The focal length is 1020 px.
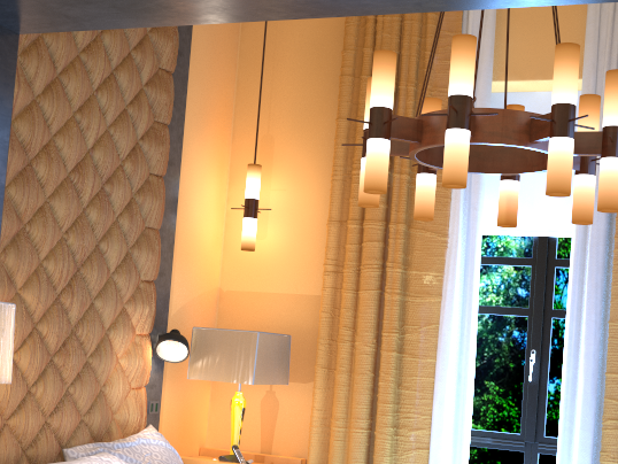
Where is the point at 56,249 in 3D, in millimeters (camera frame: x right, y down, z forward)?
(-1188, 86, 4820)

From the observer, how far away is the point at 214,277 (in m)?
6.47

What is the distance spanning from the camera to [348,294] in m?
5.96

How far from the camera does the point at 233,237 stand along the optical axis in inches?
258

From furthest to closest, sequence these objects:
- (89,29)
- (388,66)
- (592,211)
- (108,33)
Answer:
(108,33)
(592,211)
(388,66)
(89,29)

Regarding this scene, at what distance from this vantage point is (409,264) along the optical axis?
5.92m

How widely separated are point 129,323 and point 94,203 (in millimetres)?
693

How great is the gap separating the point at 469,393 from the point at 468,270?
2.31ft

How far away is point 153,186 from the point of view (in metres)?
5.59

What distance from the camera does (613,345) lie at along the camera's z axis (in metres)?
5.43

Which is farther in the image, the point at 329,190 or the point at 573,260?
the point at 329,190

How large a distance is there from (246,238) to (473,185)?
1.41 m

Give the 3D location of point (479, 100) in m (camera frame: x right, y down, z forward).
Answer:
(0.99, -0.76, 5.95)

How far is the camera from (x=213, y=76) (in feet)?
21.0

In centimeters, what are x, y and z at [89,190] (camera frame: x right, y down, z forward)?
(-108, -20, 502)

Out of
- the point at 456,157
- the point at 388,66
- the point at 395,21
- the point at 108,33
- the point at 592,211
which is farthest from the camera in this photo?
the point at 395,21

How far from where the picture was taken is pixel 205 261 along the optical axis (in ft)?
20.8

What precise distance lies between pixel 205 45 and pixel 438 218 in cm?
178

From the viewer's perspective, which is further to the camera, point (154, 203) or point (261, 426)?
point (261, 426)

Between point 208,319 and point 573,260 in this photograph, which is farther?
point 208,319

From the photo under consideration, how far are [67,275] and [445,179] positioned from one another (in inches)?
83.3

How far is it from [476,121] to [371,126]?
15.2 inches

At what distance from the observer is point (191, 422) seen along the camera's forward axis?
6.22 meters
